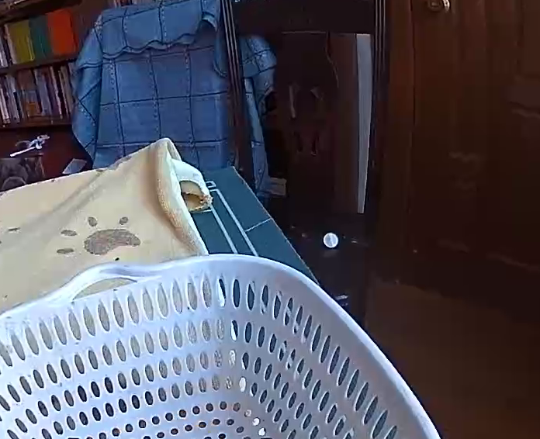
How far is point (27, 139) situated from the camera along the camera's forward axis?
1670mm

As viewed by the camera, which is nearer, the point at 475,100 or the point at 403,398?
the point at 403,398

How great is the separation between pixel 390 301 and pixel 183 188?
3.942 ft

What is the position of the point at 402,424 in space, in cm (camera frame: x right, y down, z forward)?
(4.5, 6.2, 13.9)

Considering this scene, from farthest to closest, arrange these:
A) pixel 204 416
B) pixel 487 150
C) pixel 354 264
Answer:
pixel 487 150 > pixel 354 264 > pixel 204 416

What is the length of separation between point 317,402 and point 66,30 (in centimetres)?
182.7

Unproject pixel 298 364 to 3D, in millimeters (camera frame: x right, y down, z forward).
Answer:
(13, 60, 195)

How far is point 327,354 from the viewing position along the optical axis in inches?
7.22

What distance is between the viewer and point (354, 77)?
1.370 meters

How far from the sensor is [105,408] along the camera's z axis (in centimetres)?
20.2

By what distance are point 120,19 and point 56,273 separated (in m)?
1.145

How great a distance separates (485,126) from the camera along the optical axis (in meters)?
1.296

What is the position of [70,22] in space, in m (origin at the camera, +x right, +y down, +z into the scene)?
(-0.691, -0.789, 1.601)

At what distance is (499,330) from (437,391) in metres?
0.378

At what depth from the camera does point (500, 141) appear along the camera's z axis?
1288 mm

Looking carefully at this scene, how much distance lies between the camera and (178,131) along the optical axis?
1.284 m

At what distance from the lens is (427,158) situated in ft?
4.655

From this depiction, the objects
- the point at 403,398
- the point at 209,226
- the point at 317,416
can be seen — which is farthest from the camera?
the point at 209,226

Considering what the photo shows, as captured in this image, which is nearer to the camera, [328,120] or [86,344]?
[86,344]

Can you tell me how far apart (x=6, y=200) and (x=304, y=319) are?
37.4 cm

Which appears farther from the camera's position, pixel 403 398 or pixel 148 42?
pixel 148 42

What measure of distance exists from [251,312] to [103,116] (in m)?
1.285

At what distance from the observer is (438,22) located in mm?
1237
